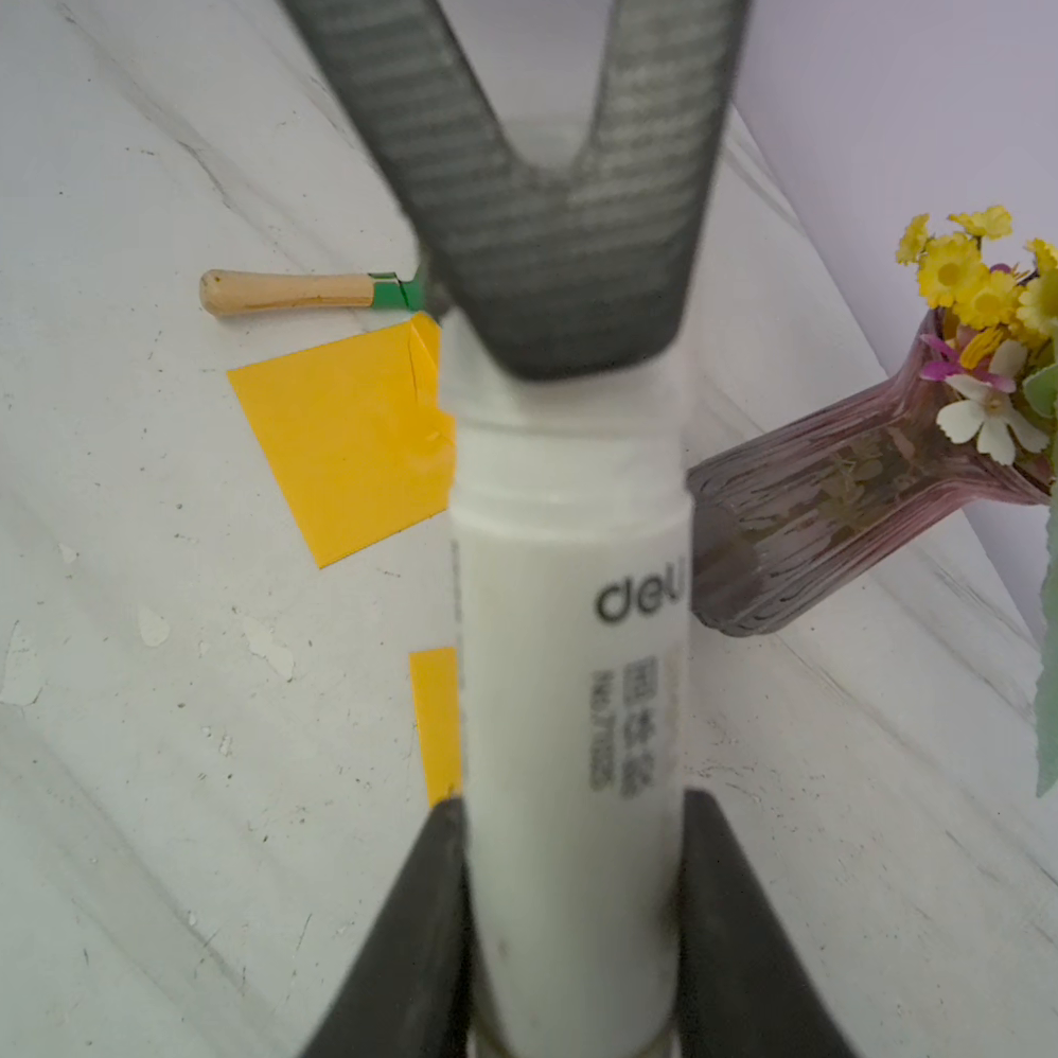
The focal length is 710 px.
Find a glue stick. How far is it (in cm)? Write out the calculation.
Position in the image: (571, 668)
Edge pixels: (460, 699), (685, 693)
Size in the image = sqrt((685 - 460)^2 + (699 - 693)^2) = 225 px
True size: about 2.4 cm
Depth = focal length * true size / size in the image = 710 * 2.4 / 225 = 7.6 cm
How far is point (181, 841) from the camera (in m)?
0.282
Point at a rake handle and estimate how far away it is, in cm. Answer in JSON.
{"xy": [291, 294], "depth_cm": 38.9}
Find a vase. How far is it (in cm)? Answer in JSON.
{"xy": [830, 514], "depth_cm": 34.6}
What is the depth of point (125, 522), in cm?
32.2
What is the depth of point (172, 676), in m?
0.304
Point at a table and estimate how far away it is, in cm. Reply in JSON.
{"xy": [4, 470], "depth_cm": 31.1}
